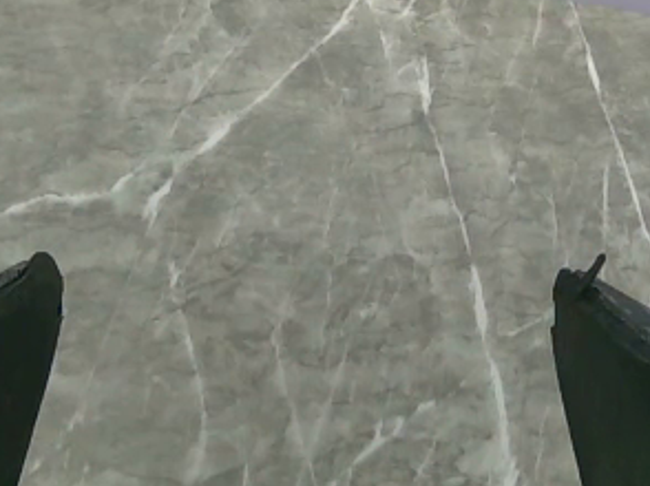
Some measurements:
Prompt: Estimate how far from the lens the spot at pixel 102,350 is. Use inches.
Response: 12.9 in

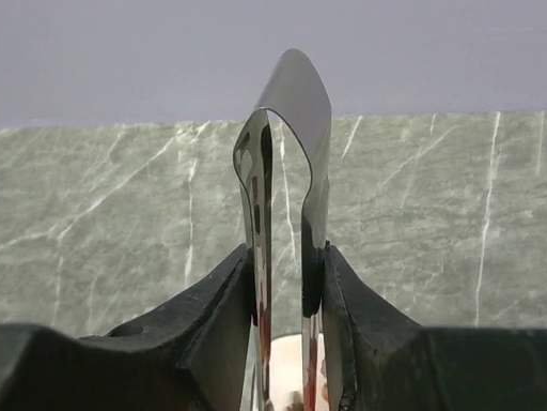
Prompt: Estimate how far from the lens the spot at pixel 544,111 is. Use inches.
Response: 17.0 in

